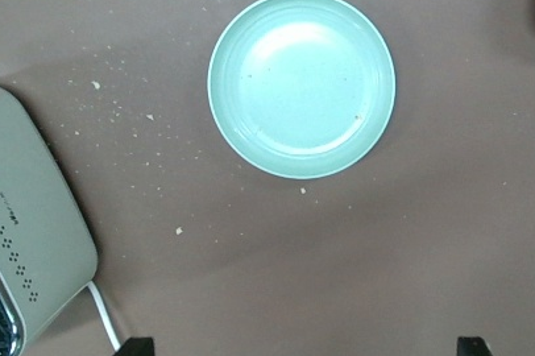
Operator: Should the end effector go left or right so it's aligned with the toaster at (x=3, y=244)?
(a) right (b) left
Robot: (b) left
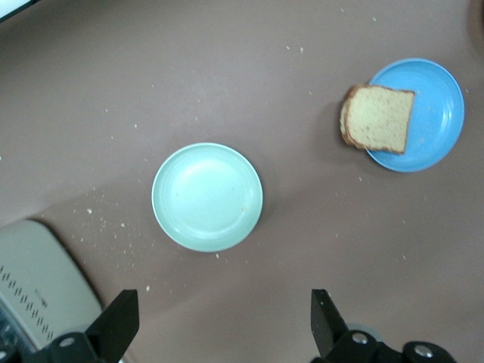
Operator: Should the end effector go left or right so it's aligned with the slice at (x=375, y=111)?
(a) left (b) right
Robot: (b) right
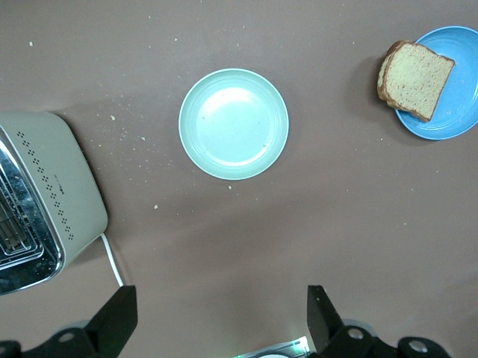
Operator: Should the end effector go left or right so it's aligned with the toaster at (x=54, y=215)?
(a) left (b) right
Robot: (a) left
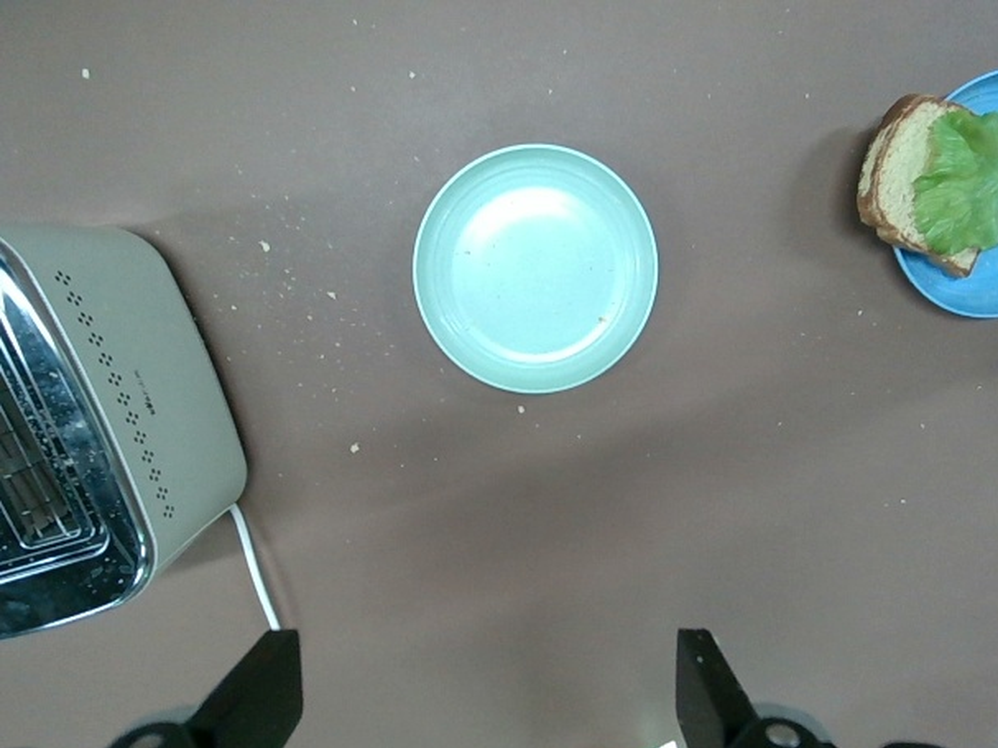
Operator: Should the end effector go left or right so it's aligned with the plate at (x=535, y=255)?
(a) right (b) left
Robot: (a) right
